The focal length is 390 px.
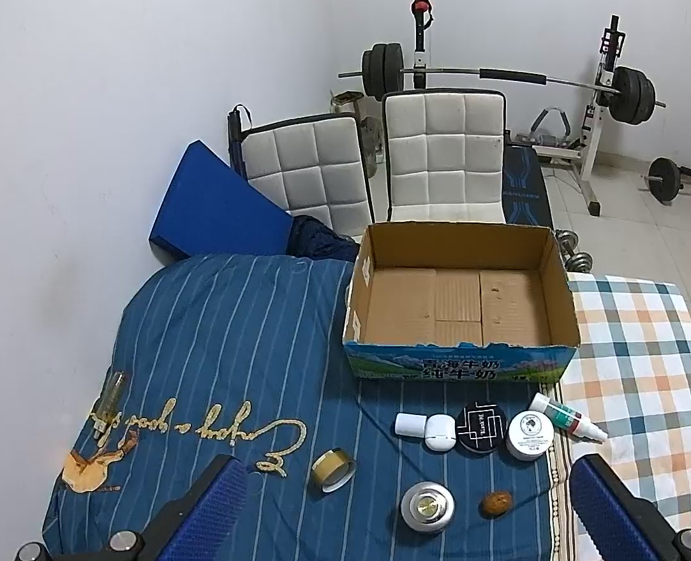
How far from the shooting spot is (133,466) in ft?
1.650

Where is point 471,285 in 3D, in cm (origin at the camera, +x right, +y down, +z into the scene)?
(21.3, 0.7, 64.1)

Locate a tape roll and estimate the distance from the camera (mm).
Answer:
[333, 470], 461 mm

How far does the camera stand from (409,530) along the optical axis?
0.411 m

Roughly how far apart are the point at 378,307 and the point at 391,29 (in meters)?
1.707

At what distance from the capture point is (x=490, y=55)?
1.702 metres

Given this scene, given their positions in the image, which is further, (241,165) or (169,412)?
(241,165)

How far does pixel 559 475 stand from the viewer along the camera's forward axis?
413mm

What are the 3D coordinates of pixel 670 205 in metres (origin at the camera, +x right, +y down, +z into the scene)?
(1.957, -0.562, 1.779)

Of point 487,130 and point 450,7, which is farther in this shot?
point 450,7

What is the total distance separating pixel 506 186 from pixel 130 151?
1.548 meters

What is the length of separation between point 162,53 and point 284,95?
74.7 cm

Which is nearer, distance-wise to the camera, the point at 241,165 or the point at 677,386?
the point at 677,386

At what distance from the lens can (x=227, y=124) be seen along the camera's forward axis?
43.47 inches

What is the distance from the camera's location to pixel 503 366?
487 millimetres

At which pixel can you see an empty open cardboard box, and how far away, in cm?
(459, 298), 63.0 cm

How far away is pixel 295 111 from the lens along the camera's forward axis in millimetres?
1582

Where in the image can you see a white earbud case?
(438, 432)

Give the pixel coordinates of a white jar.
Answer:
(527,435)

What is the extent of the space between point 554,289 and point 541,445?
0.827 ft

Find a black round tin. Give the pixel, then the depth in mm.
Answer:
(482, 427), 475 mm

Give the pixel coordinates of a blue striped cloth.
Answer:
[226,356]

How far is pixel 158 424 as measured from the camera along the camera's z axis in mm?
548
